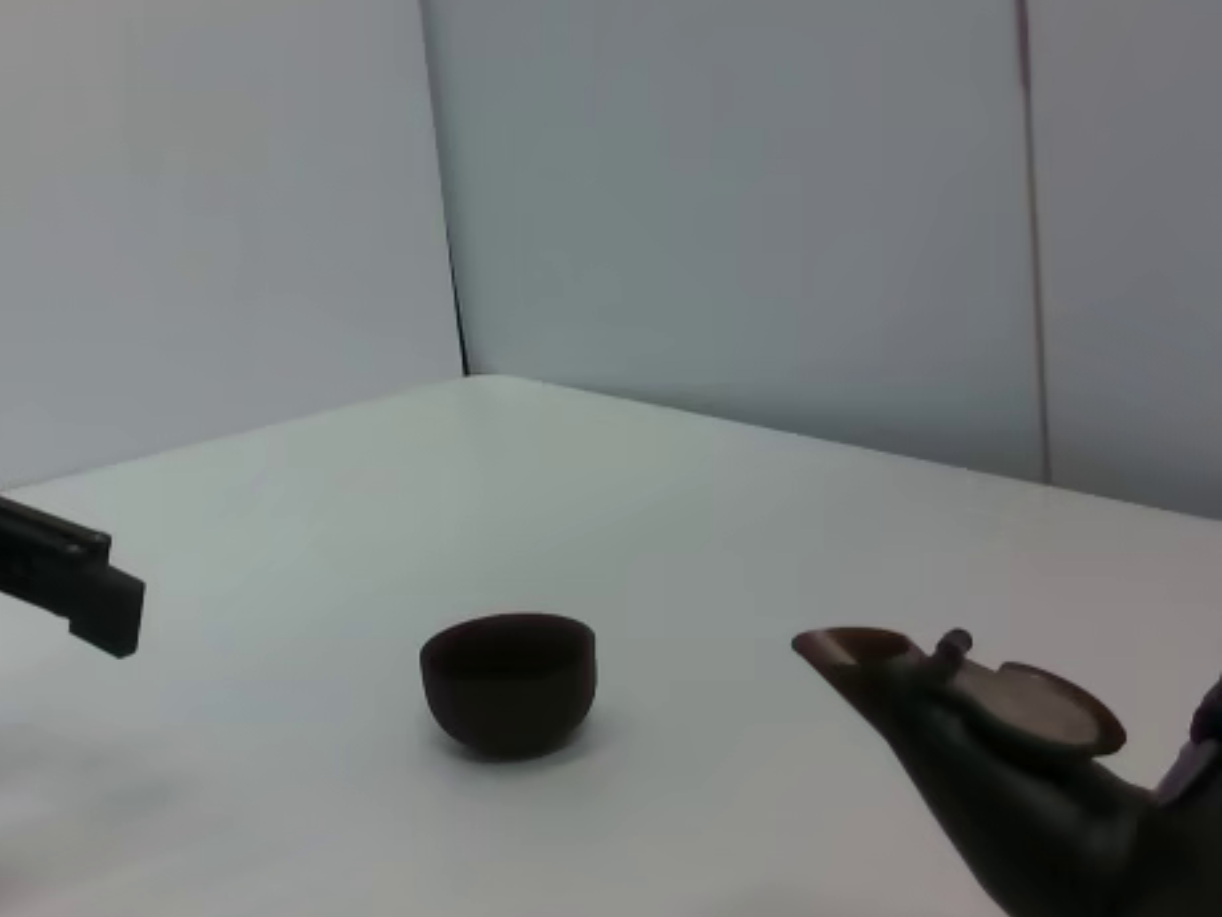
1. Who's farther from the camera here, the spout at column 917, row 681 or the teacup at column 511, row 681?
the teacup
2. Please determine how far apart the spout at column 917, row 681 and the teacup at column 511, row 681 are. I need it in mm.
approximately 203 millimeters
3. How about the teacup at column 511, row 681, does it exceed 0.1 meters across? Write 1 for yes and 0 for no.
0
